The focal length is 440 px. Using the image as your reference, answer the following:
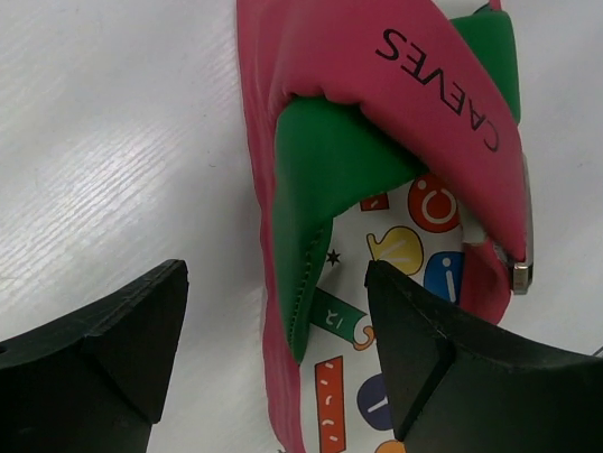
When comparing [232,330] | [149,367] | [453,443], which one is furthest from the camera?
[232,330]

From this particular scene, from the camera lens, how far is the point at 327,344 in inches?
6.46

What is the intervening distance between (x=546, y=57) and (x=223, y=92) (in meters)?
0.15

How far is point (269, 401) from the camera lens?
0.21 m

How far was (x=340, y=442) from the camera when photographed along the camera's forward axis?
175 millimetres

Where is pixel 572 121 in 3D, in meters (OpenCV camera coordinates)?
(0.131, -0.051, 0.212)

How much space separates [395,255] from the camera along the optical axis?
15.3 centimetres

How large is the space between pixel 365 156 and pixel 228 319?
0.394 feet

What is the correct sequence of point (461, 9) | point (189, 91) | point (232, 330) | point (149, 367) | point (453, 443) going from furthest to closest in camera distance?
point (232, 330) → point (189, 91) → point (461, 9) → point (149, 367) → point (453, 443)

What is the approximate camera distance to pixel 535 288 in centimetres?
22.6

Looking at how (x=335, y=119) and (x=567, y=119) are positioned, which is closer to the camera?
(x=335, y=119)

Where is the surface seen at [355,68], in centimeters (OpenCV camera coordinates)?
(1.3, -3.8, 10.7)

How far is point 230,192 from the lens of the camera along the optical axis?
0.629ft

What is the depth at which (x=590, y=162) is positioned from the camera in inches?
8.56

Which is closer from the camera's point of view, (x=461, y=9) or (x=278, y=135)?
(x=278, y=135)

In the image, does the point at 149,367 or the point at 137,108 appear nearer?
the point at 149,367

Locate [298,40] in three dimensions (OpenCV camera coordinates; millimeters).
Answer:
(-1, -49, 115)

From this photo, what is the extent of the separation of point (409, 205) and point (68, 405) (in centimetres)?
11.4

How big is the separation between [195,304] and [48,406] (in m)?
0.13

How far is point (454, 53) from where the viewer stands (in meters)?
0.12

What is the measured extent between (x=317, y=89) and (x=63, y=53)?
0.397ft

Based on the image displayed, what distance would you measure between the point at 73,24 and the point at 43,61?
0.02 meters

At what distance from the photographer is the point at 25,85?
0.560 feet
